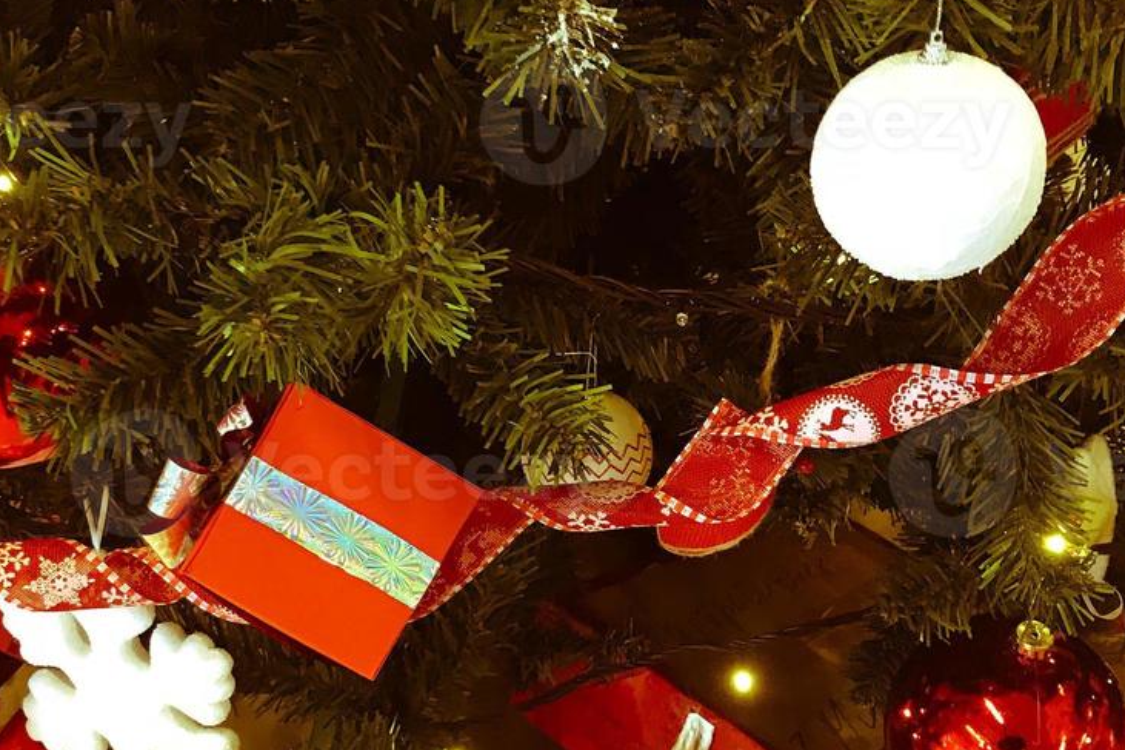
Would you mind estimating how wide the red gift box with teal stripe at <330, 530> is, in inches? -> 3.5
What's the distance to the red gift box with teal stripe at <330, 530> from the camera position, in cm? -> 65.2
